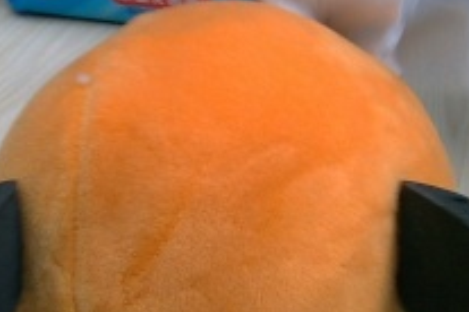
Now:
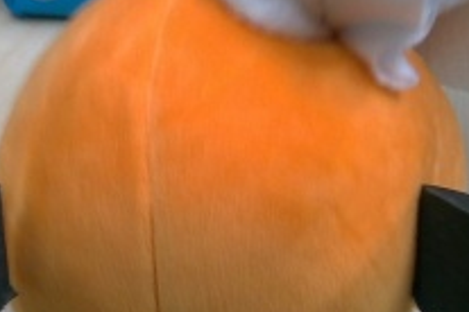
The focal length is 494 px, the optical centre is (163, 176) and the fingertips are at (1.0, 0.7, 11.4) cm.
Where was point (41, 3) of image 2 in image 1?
[44, 0]
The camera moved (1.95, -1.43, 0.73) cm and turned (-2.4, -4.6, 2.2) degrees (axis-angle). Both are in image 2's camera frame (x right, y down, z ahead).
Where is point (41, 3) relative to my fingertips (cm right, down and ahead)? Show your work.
Same point in image 1: (44, 0)
Lens distortion: small
Corrected for the turn = (44, 0) rotated by (2.4, 4.6, -2.2) degrees = (77, -17)
Disparity in x = 77 − 41 = 36 px
Pixels from centre = 77 − 163 = -86 px
Depth = (focal length × move right − pixels from centre × move ahead) / disparity = (494 × 1.95 − (-86) × 0.73) / 36 = (963.3 − (-62.78)) / 36 = 1026.08 / 36 = 28.5 cm
Right of the camera = (x − centre x) × depth / focal length = (41 − 163) × 28.5 / 494 = -7.0 cm
Down from the camera = (y − centre y) × depth / focal length = (3 − 176) × 28.5 / 494 = -10.0 cm
From the fingertips = (right, down, depth) − fingertips = (-7.0, -10.0, 28.5) − (1.0, 0.7, 11.4) = (-8.0, -10.7, 17.1) cm
Between the fingers? no
